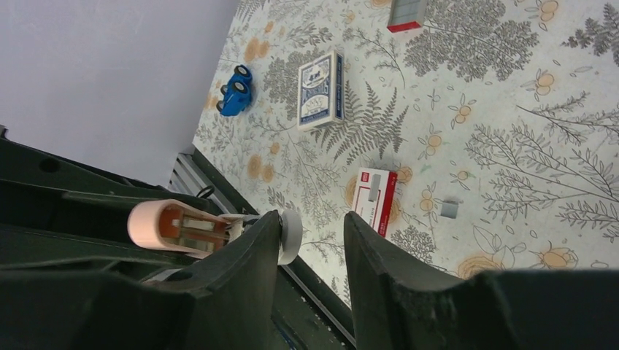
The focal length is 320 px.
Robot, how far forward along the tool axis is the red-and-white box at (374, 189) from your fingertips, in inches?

4.5 in

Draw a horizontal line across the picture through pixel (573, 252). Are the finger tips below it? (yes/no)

No

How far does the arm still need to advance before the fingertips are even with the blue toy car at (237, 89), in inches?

13.9 in

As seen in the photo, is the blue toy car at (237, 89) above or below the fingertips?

Above

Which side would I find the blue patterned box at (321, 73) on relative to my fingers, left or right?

Right

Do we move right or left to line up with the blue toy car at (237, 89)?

Left

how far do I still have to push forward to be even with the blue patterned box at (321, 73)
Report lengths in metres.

0.272 m

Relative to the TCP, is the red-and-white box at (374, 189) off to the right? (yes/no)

Yes

